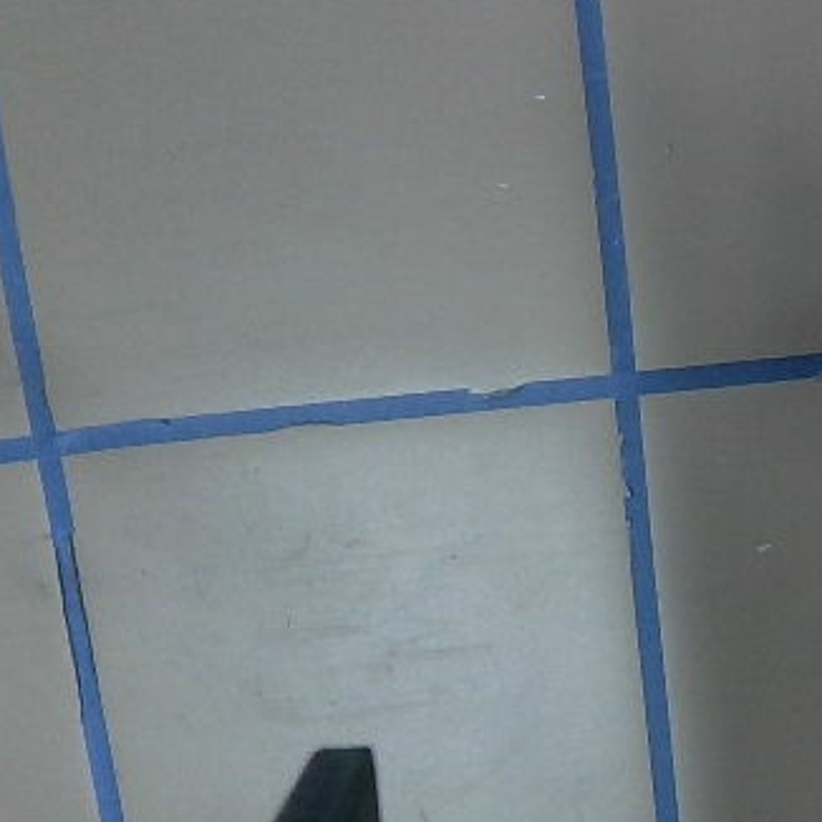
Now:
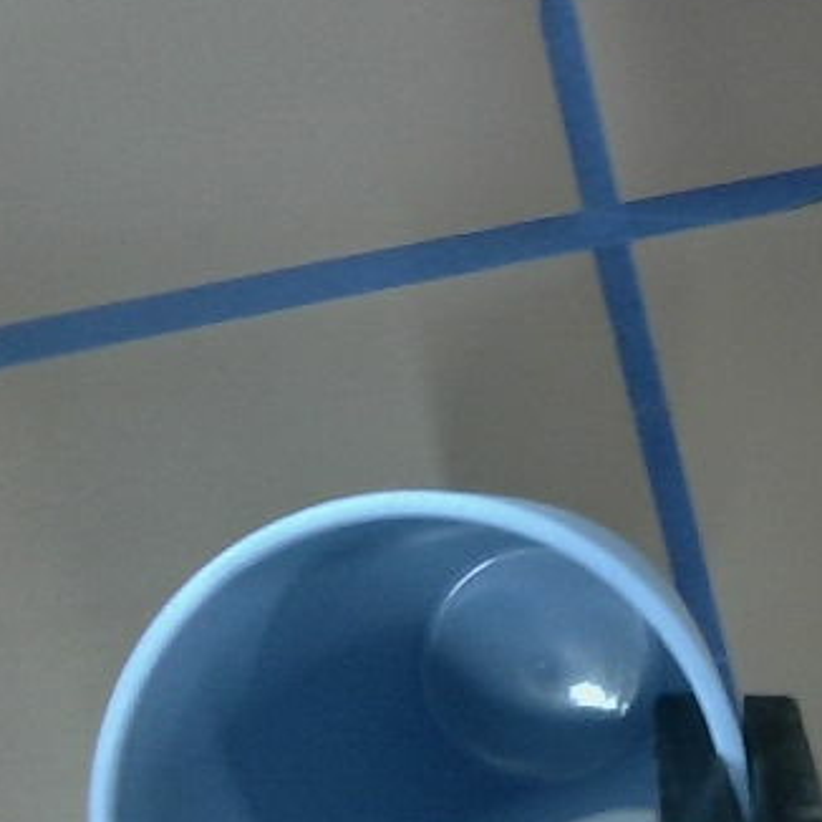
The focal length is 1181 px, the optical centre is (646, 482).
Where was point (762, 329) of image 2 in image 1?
out of view
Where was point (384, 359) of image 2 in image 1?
out of view
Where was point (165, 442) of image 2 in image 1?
out of view
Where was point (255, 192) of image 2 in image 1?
out of view
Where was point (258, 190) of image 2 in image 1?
out of view
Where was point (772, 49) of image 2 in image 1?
out of view
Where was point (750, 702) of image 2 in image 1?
on the gripper
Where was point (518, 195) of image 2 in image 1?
out of view
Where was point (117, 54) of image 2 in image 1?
out of view
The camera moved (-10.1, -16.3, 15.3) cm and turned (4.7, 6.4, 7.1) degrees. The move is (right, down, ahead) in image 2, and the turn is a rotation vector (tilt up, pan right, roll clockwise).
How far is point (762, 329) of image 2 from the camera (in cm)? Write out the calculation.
Same point in image 1: out of view, so can't triangulate
Estimated depth ≈ 31.0 cm
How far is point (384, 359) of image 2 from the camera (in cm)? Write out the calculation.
Same point in image 1: out of view, so can't triangulate
Estimated depth ≈ 29.8 cm
